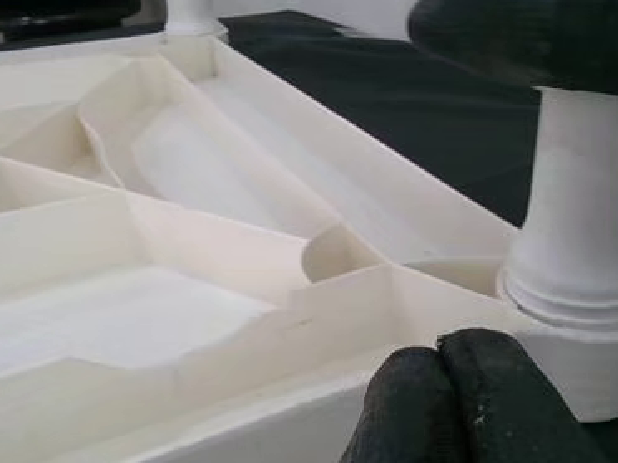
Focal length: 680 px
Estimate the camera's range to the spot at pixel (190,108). About 15.2 inches.
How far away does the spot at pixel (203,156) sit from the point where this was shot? About 13.2 inches.
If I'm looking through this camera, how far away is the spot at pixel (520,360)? About 3.1 inches.
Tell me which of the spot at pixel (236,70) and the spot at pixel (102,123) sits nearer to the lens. The spot at pixel (102,123).
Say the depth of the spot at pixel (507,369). About 3.0 inches.
